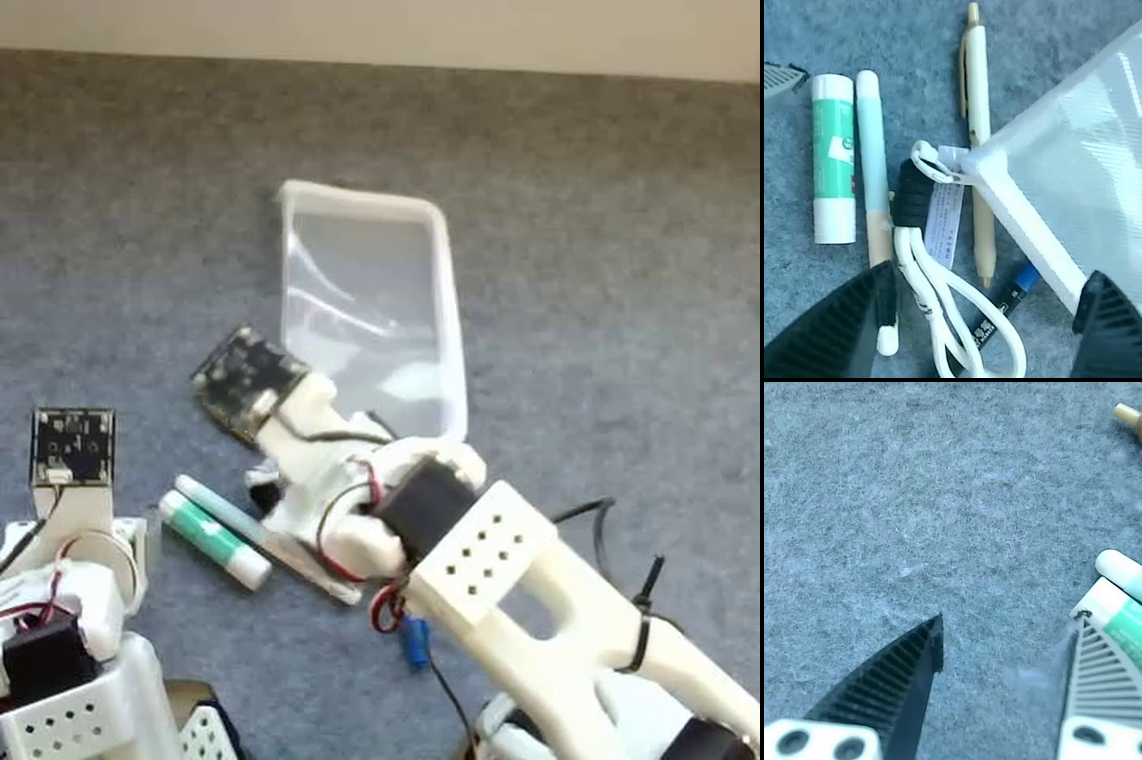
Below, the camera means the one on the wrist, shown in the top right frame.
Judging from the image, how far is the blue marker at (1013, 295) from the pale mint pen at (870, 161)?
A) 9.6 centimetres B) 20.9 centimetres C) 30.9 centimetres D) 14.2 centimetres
A)
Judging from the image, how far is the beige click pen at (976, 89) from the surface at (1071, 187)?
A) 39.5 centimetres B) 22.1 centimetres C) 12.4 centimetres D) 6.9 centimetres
D)
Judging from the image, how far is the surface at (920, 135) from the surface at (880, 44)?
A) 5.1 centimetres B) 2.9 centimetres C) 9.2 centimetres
A)
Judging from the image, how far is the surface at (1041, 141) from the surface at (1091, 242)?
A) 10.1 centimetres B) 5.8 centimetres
B)
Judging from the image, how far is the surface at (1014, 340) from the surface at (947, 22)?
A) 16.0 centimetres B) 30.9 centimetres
A)
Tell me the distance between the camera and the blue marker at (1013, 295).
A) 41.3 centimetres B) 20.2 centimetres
B)
